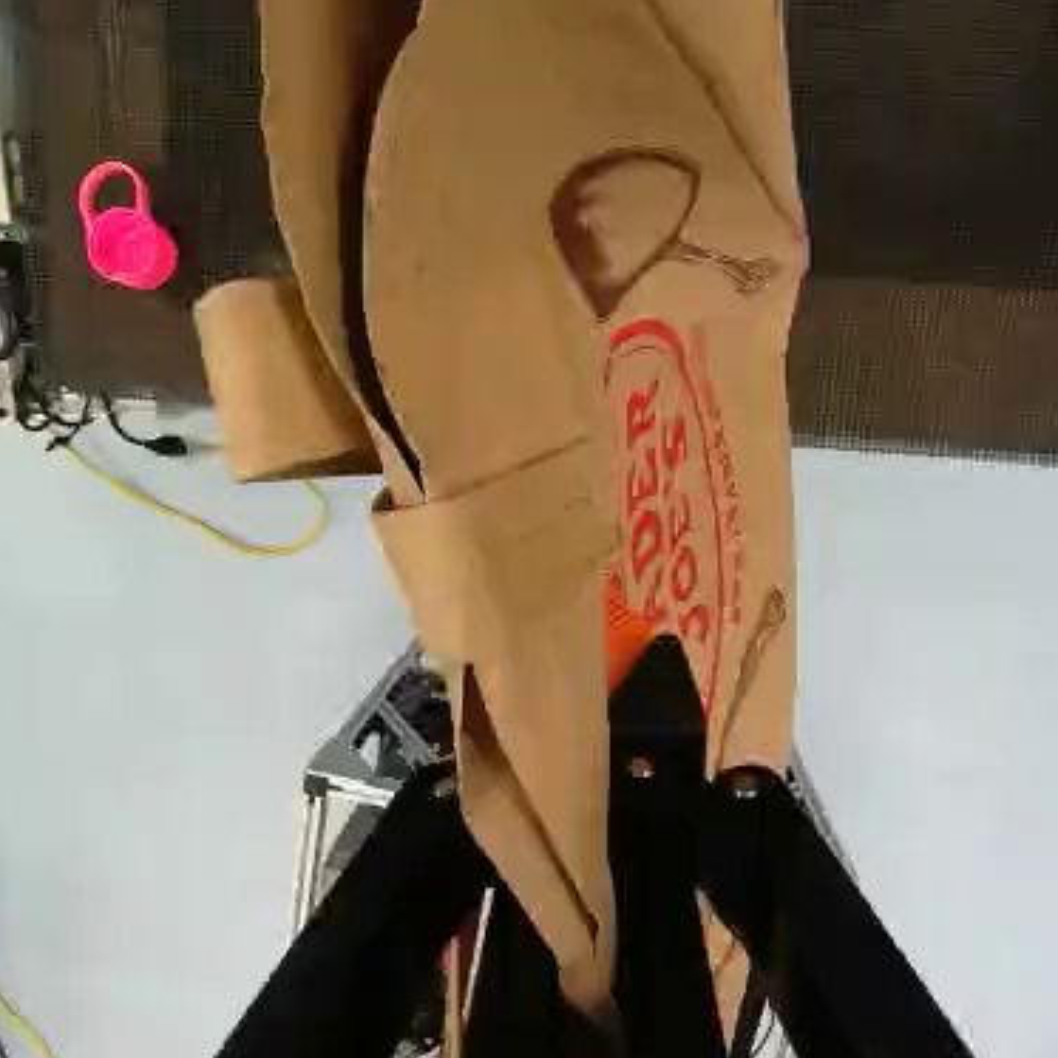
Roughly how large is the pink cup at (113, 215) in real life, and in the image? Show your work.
Physical span: about 9.0 cm
Endpoints: (91, 172), (150, 288)
Span in pixels = sqrt((150 - 91)^2 + (288 - 172)^2) = 130 px
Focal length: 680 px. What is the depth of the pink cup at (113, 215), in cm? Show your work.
Distance = focal length * physical span / span in pixels = 680 * 9.0 / 130 = 47.1 cm
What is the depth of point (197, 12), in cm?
45.5
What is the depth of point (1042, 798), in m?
1.252
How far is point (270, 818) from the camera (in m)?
1.316
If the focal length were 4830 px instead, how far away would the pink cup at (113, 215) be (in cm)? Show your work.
Distance = focal length * physical span / span in pixels = 4830 * 9.0 / 130 = 334.4 cm
